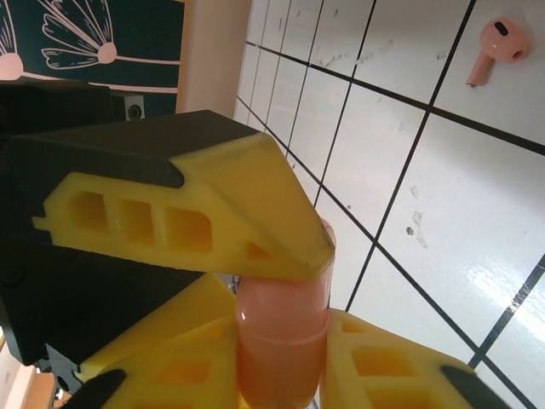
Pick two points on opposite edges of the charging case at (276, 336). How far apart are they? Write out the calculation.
Physical size ≈ 2.0 cm
Endpoints: (238, 336), (326, 336)
Size in the image = 326 - 238 = 88 px
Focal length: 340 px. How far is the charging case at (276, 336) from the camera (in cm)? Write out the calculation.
Depth = focal length · physical size / size in the image = 340 · 2.0 / 88 = 7.7 cm
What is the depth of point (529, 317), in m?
0.149
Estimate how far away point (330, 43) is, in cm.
32.7
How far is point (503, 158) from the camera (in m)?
0.163
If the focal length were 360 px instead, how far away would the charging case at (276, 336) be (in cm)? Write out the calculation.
Depth = focal length · physical size / size in the image = 360 · 2.0 / 88 = 8.2 cm
